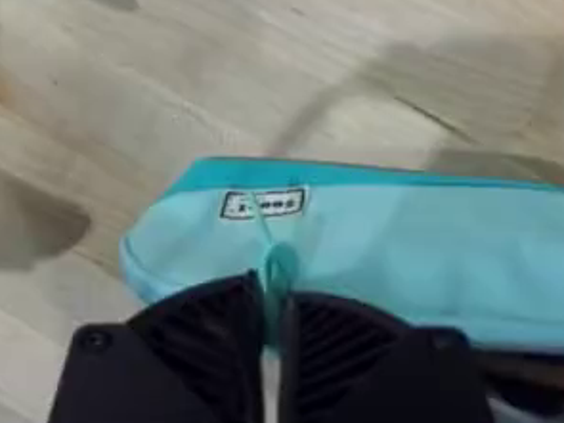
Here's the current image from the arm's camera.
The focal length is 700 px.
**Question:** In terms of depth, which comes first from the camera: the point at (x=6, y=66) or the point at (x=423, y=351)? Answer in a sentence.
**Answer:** The point at (x=423, y=351) is closer.

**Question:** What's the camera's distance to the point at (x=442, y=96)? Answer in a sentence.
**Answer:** That's 11.6 inches.

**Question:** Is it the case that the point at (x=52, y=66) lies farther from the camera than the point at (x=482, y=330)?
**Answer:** yes

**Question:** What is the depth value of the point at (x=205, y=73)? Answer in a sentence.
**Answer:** It's about 12.3 inches away.

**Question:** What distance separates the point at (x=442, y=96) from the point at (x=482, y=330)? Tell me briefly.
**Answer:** 4.6 inches

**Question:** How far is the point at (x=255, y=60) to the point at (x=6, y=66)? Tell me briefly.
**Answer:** Estimated: 4.7 inches.

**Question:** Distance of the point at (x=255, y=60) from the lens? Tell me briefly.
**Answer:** 12.1 inches.

